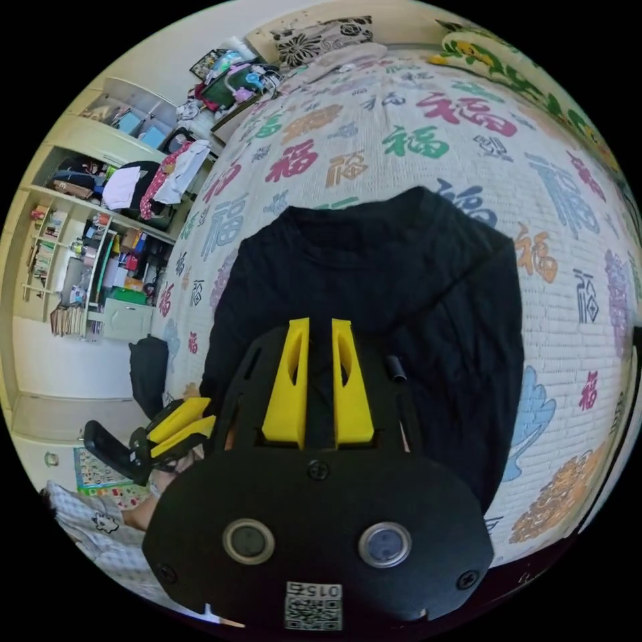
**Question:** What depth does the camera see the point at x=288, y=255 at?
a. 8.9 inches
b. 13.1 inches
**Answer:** a

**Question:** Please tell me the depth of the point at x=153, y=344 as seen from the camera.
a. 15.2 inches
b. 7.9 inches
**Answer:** a

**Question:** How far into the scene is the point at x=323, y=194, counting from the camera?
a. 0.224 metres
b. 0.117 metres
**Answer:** a

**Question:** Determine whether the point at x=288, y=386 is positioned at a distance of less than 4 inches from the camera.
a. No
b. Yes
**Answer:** b

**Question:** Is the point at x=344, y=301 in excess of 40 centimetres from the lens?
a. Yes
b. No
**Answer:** b

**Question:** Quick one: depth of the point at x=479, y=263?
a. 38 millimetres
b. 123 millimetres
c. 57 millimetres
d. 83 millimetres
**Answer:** b

